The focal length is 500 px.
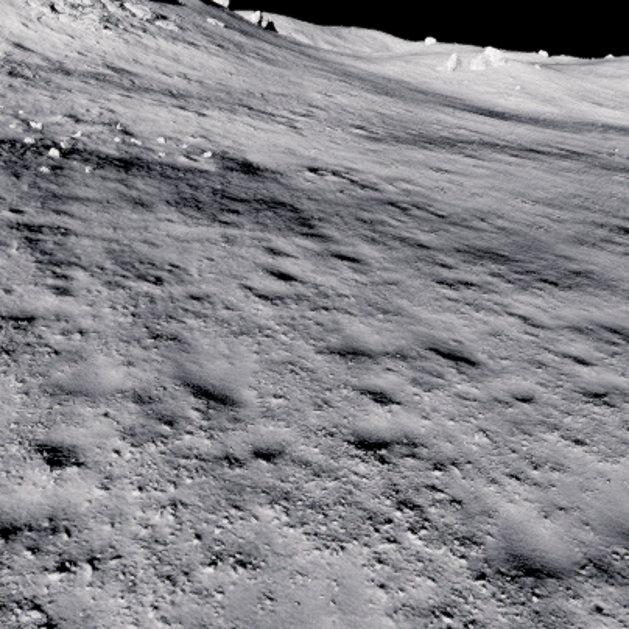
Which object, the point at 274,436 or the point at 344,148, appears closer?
the point at 274,436

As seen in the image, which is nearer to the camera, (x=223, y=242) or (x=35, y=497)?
(x=35, y=497)

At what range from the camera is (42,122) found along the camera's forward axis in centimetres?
2033

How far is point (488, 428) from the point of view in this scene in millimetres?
6788

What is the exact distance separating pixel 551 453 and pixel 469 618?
289 cm

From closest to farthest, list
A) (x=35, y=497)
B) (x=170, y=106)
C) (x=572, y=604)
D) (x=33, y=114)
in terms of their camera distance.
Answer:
(x=572, y=604)
(x=35, y=497)
(x=33, y=114)
(x=170, y=106)

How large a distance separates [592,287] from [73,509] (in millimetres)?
11767

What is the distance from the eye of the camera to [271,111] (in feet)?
96.9

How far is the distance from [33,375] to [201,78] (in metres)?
33.2

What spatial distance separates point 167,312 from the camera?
8.65 m

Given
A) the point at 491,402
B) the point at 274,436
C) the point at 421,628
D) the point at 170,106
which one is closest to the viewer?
the point at 421,628

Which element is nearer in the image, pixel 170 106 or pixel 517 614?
pixel 517 614

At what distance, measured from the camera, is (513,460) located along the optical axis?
6.29 metres

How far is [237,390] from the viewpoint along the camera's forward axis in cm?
697

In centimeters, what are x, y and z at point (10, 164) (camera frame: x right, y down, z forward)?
(-875, -430, 1500)

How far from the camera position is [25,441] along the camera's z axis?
5.75 m

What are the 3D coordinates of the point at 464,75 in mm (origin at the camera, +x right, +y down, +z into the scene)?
(21746, -34147, 72554)

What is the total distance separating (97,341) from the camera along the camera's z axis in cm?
765

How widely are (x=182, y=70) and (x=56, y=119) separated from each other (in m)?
17.8

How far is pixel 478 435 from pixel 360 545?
256 cm

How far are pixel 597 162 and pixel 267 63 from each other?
31.0 meters

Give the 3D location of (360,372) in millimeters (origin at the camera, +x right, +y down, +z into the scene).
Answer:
(728, 917, 7663)

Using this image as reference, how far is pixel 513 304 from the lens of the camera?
1051 centimetres
